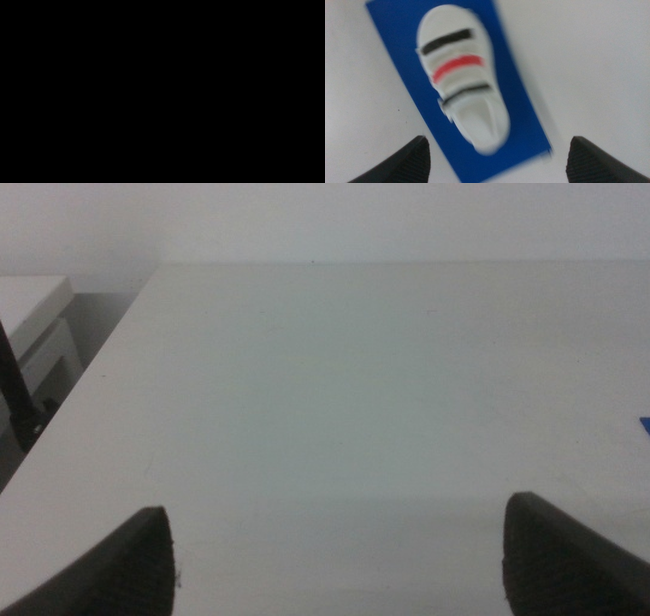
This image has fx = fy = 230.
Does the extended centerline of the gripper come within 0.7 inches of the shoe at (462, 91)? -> no
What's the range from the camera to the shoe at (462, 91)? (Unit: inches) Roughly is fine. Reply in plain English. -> 7 inches from the camera.
